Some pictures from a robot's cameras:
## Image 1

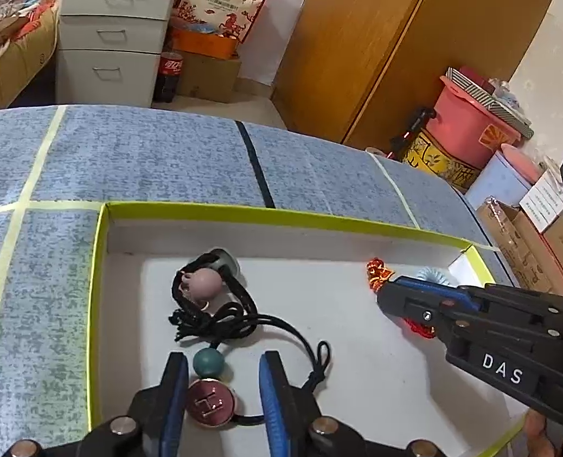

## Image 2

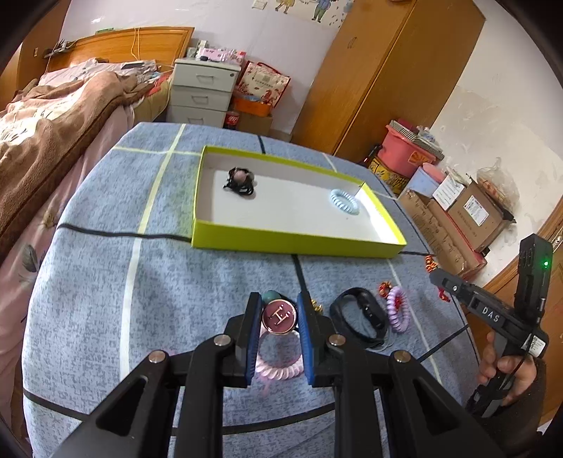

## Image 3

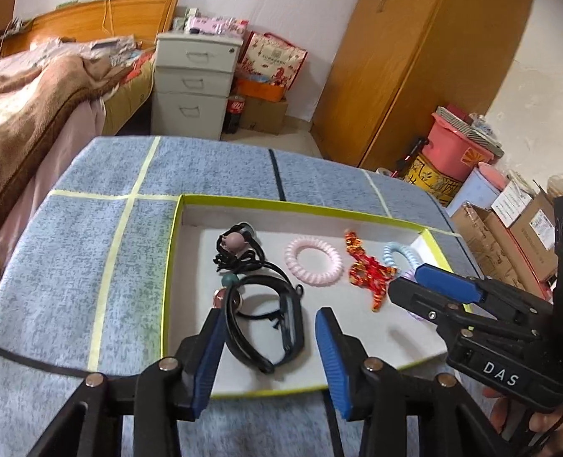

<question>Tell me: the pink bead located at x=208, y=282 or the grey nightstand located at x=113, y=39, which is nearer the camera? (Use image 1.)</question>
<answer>the pink bead</answer>
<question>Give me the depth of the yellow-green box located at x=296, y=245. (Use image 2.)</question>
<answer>8.4 inches</answer>
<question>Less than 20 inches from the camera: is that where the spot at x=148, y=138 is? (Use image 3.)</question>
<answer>yes</answer>
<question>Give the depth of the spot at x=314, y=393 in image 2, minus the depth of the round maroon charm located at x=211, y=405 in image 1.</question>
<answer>0.9 inches</answer>
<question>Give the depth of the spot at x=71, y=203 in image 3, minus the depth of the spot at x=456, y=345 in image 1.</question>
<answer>2.4 inches</answer>
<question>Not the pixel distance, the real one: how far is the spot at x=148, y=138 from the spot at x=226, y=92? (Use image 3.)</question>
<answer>39.1 inches</answer>
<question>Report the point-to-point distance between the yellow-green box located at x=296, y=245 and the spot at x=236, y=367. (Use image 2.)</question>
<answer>6.3 inches</answer>
